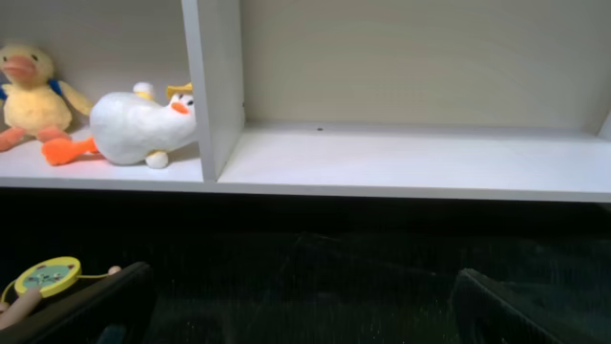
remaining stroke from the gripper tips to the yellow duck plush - 28.2 cm.
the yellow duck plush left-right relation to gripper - Left.
